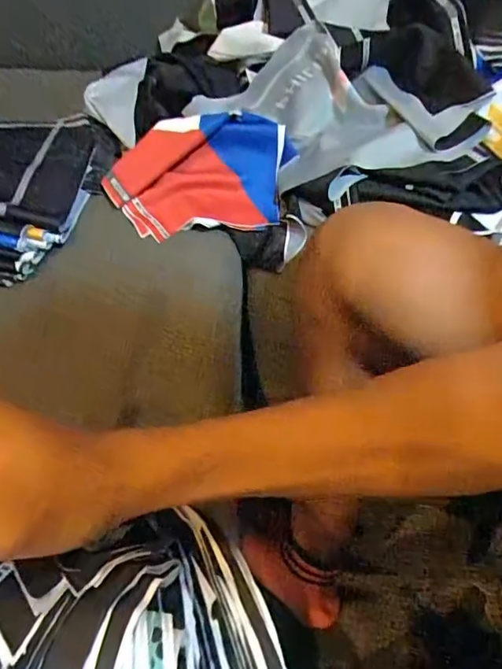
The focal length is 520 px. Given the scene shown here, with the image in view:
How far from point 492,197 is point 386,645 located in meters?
0.503

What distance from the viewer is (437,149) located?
0.478 m

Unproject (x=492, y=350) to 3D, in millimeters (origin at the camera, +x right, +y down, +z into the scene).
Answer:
(129, 9, 277)

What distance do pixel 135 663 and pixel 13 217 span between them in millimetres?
366

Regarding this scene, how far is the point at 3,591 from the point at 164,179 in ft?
1.304

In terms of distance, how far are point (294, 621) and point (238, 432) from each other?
18.38 inches

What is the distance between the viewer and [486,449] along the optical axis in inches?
9.98

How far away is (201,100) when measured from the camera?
1.741 ft

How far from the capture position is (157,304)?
477 mm

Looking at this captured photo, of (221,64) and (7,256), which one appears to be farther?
(221,64)

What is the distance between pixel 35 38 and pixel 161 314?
518mm

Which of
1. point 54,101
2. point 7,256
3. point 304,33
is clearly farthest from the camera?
point 54,101

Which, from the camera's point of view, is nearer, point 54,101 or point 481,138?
point 481,138

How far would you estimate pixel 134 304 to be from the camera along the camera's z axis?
472 mm

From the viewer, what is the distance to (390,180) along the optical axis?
1.548ft

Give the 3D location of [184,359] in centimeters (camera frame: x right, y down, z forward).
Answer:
(-6.3, 2.3, 49.2)

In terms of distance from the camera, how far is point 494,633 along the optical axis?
1.984ft

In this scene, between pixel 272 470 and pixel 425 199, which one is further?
pixel 425 199

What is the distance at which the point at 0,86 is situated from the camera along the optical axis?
2.660 feet

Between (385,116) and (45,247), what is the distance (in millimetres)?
346

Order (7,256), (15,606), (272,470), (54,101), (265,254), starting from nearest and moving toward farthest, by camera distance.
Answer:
(15,606), (272,470), (7,256), (265,254), (54,101)

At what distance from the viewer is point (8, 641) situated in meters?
0.182

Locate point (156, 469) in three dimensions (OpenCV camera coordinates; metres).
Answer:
(-0.040, 0.057, 0.219)
